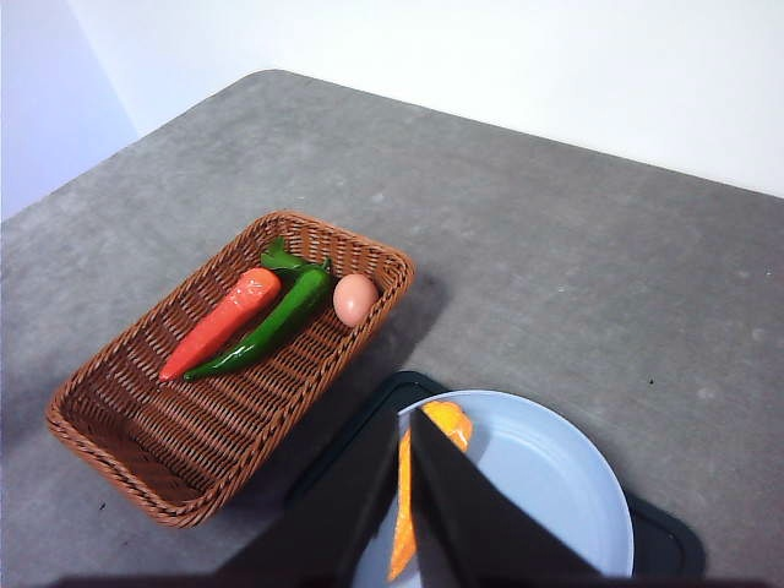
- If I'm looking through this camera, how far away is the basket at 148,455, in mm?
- 460 millimetres
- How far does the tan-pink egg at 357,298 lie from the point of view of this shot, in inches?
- 19.8 inches
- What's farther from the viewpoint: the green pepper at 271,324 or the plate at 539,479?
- the green pepper
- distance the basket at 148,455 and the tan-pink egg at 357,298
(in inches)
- 8.5 inches
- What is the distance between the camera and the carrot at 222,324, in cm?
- 51.7 centimetres
